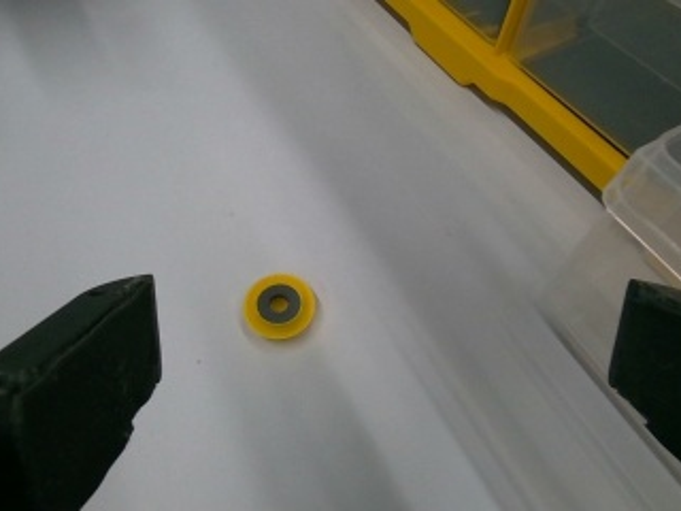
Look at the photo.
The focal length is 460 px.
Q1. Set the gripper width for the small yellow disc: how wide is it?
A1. Roughly 29mm.

